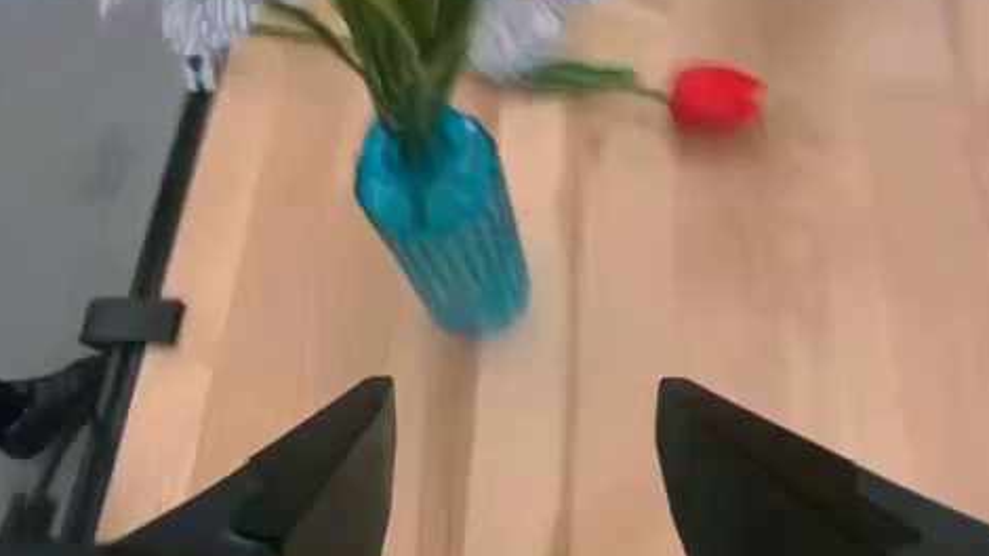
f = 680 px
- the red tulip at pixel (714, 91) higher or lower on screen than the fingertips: higher
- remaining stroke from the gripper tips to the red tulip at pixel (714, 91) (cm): 25.1
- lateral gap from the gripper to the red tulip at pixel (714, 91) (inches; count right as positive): +4.4
